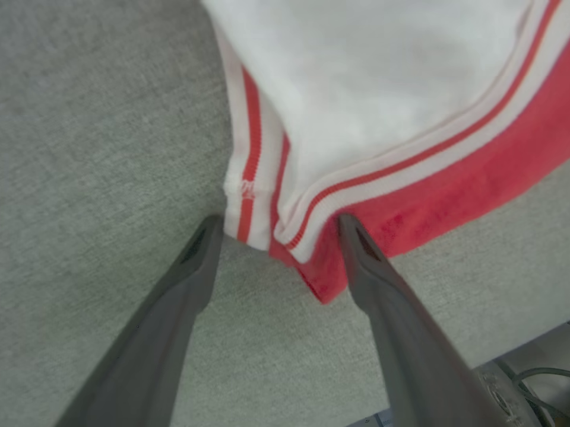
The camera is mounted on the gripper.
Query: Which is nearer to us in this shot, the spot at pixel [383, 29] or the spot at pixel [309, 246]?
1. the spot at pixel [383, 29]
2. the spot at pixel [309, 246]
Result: 1
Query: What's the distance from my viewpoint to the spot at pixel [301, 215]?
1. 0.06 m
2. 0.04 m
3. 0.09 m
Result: 3
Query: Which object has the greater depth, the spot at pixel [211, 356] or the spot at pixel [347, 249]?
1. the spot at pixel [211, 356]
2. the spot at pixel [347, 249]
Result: 1
